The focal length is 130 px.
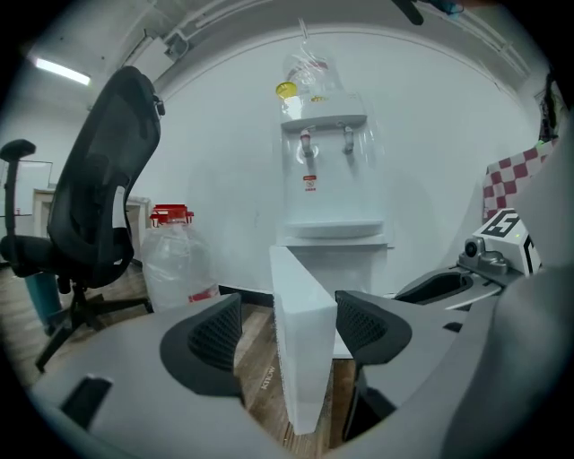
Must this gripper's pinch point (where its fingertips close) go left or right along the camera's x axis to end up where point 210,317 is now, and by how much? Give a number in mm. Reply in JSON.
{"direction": "left", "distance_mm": 47}

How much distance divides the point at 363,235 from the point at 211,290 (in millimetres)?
491

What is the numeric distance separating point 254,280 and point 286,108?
0.76 metres

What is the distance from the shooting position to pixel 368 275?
34.5cm

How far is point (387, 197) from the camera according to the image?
278mm

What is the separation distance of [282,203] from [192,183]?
32.30 inches

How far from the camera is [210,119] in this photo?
2.454 ft

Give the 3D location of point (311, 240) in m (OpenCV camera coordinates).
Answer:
(0.056, 0.028, 0.321)

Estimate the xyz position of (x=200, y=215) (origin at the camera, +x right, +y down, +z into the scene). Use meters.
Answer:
(-0.562, -0.087, 0.775)

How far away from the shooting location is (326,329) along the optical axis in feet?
0.25

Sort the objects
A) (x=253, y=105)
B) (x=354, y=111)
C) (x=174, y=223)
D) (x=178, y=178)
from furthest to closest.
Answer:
(x=178, y=178) → (x=253, y=105) → (x=174, y=223) → (x=354, y=111)

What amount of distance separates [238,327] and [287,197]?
0.31 meters

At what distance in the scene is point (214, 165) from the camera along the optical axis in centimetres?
73.5

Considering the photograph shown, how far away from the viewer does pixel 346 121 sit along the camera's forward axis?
0.977 feet

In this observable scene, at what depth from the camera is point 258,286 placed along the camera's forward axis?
2.272 ft

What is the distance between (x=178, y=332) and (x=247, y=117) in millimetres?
981

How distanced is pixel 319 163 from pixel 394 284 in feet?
2.07

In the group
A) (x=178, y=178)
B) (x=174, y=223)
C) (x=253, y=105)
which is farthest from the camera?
(x=178, y=178)

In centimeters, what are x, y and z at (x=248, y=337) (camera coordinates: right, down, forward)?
(-16.2, 44.6, 45.6)

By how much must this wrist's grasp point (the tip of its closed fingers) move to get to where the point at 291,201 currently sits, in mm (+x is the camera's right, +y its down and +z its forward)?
(1, -127, 243)

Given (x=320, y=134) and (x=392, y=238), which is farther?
(x=320, y=134)

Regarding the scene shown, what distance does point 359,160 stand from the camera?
1.031 ft

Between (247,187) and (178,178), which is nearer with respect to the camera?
(247,187)

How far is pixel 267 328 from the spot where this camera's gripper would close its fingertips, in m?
0.57

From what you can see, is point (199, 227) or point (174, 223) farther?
point (199, 227)

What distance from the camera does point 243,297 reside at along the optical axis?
713 mm

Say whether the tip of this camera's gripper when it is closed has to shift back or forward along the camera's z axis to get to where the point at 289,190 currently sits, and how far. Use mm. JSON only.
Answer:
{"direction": "forward", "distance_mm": 241}
